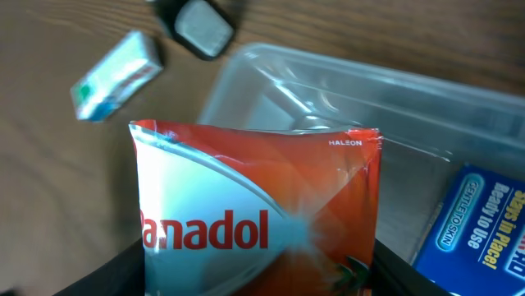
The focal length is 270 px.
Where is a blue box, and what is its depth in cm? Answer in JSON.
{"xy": [471, 257], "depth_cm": 13.7}
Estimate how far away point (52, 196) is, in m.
0.383
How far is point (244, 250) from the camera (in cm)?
6.7
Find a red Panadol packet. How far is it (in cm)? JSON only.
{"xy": [259, 198], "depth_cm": 6.7}
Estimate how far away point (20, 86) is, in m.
0.498
